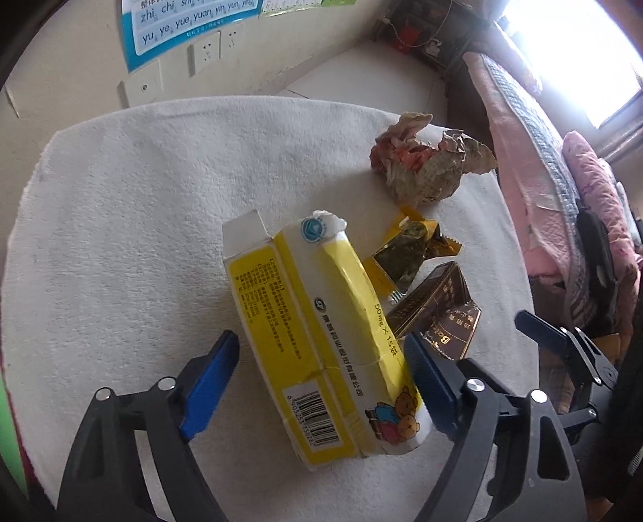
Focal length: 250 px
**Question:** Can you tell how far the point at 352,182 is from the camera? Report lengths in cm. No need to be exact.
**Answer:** About 17 cm from the camera.

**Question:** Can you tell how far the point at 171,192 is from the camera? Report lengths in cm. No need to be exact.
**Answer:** Estimated at 13 cm.

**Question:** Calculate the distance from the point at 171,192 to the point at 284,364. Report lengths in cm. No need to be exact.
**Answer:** Roughly 13 cm.

